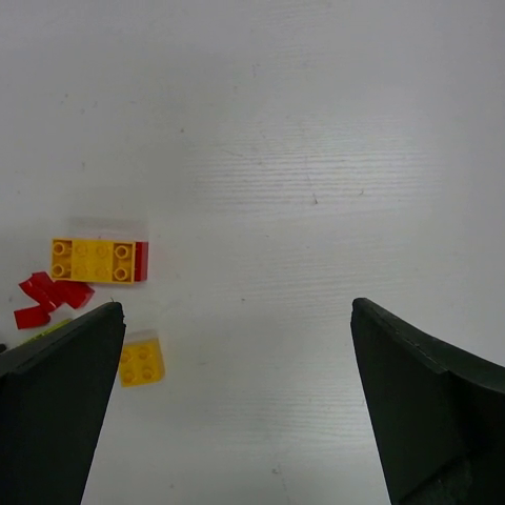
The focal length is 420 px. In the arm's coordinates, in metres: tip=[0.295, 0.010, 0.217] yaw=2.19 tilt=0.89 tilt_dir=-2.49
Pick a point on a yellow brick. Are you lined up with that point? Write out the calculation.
Yellow brick: pixel (84, 260)
Where the gripper would land, going straight down: (255, 283)
Offset right in the picture ≈ -0.125 m
Offset up in the picture ≈ 0.021 m
Picture right, in the arm's axes = (cos(yaw), sin(yaw)) = (cos(2.19), sin(2.19)) = (-0.580, 0.814)
Picture up, in the arm's axes = (-sin(yaw), cos(yaw)) = (-0.814, -0.580)
Move = offset right × picture right + offset up × picture up = -0.125 × (-0.580, 0.814) + 0.021 × (-0.814, -0.580) = (0.055, -0.114) m
New position = tip + move = (0.295, 0.010) + (0.055, -0.114) = (0.350, -0.104) m
Length of the move = √(0.055² + (-0.114)²) = 0.127 m
Lined up (within 0.02 m)? 0.127 ≥ 0.02, so no
